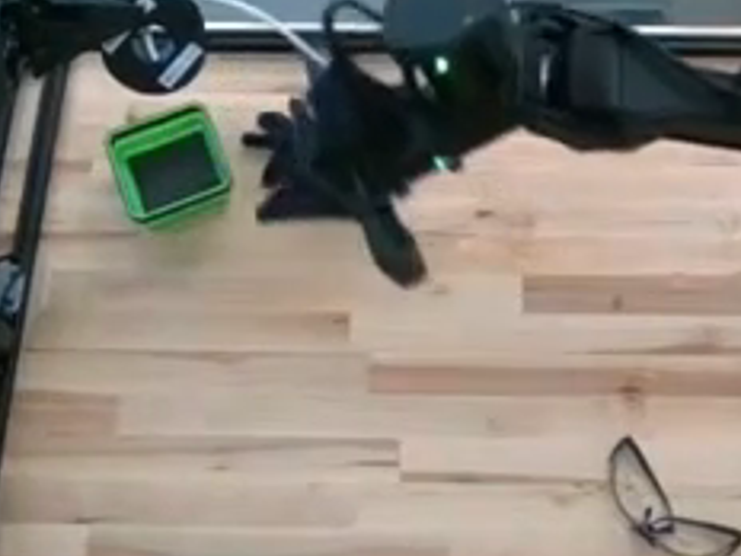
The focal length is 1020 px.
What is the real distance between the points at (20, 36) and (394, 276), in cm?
27.0
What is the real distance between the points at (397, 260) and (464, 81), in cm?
11.9
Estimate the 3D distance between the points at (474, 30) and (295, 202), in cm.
18.9
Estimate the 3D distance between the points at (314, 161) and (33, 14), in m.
0.204
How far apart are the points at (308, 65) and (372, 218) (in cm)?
13.1
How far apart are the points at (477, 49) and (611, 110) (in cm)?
9.3
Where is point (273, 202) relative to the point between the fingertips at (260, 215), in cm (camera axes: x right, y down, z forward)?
1.0, -0.9, -0.9
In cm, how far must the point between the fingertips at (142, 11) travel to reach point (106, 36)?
2.9
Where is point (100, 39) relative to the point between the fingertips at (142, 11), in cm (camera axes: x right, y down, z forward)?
-2.3, 2.0, -1.2
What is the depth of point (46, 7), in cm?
61.2
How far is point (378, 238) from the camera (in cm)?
64.9
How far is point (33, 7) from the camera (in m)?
0.601
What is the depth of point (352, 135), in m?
0.623
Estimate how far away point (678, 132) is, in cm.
66.3
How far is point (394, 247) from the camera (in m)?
0.643
